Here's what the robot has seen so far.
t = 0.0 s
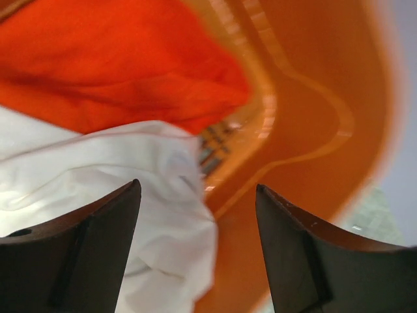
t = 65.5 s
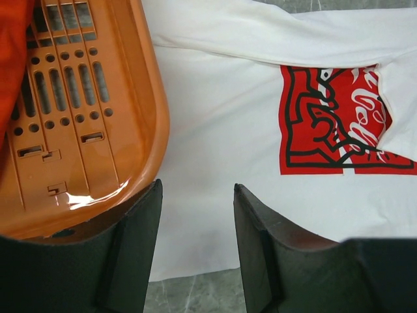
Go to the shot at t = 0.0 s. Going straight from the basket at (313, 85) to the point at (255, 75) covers 2.6 in.
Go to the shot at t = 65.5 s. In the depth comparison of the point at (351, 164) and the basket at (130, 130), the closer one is the basket at (130, 130).
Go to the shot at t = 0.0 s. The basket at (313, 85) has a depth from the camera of 10.2 in.
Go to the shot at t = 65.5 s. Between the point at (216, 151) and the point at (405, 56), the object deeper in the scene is the point at (405, 56).
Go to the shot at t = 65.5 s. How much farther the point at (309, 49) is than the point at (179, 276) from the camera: 3.6 in.
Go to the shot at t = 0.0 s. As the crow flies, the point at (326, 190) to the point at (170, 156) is 5.6 in.
